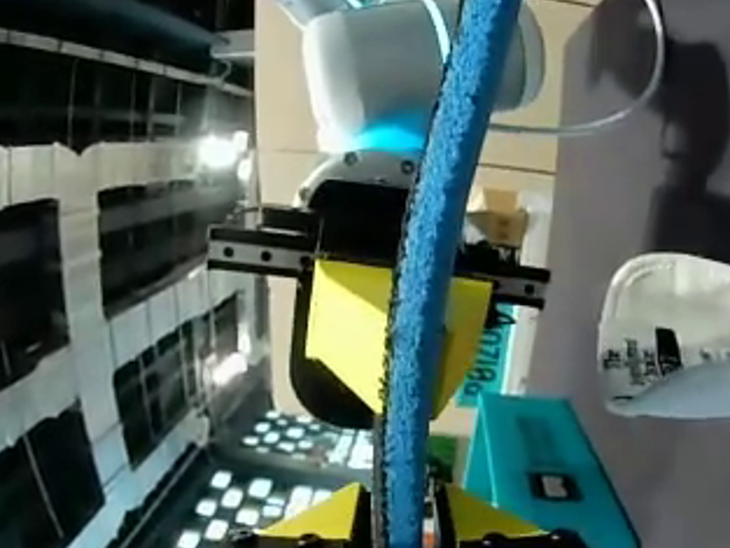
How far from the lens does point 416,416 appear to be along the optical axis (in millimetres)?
77

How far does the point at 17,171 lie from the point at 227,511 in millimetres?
5567

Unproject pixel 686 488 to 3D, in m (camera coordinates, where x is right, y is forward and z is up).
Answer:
(0.259, 0.310, -0.173)

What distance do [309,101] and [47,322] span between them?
4.435 meters

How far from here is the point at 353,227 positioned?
19.3cm

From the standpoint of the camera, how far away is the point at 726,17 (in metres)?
0.289

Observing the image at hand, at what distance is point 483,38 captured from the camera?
0.203ft

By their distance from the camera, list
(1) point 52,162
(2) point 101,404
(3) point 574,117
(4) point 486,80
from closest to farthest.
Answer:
(4) point 486,80 → (3) point 574,117 → (1) point 52,162 → (2) point 101,404

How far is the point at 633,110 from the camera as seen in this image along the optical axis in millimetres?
520

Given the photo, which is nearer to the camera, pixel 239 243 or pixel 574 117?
pixel 239 243

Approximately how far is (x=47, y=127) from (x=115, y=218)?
59.60 inches

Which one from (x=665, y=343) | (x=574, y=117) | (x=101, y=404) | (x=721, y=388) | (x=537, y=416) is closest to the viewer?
(x=721, y=388)

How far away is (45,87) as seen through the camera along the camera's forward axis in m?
4.239

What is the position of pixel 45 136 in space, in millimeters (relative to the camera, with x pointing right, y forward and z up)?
(-3482, 4389, 1517)

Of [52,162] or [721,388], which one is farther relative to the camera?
[52,162]

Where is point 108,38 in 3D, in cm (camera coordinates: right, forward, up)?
(-313.2, 488.5, 285.0)

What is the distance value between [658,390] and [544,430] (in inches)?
22.07

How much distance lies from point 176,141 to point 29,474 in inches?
185.86

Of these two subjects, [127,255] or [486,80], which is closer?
[486,80]

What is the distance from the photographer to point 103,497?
5491mm

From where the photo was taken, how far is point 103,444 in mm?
5549

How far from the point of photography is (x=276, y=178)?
233.9 cm

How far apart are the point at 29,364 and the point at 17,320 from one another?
20.56 inches
